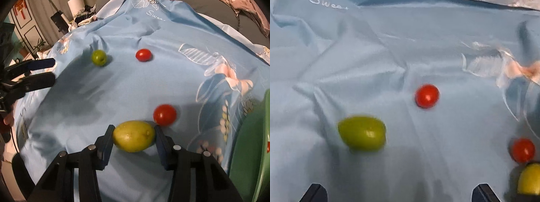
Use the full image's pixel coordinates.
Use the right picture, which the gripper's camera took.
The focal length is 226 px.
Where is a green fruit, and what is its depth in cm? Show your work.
Location: (362, 133)
Edges: (339, 133), (386, 133)
Span in the image = 386 - 339 = 47 px
True span ≈ 4.1 cm
Distance from the camera = focal length * true span / span in the image = 226 * 4.1 / 47 = 19.7 cm
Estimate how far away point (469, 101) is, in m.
0.274
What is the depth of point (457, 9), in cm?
49.4
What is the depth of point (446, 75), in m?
0.271
